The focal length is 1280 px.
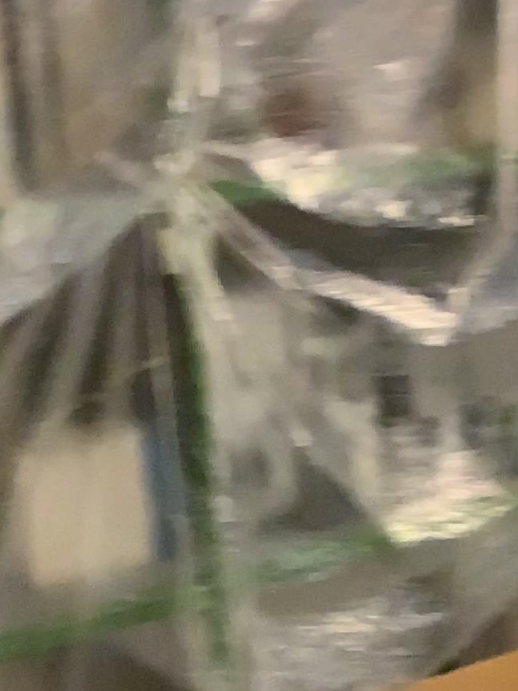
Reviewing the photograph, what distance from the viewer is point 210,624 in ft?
6.82

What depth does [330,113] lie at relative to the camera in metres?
2.13

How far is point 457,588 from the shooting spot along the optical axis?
230cm

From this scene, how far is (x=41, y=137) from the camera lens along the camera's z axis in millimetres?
1969

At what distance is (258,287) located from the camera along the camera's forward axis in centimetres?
207

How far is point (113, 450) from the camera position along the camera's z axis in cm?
207

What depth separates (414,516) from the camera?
2.42 meters

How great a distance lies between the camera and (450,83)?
2.58 metres

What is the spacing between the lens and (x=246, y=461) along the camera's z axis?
213 cm
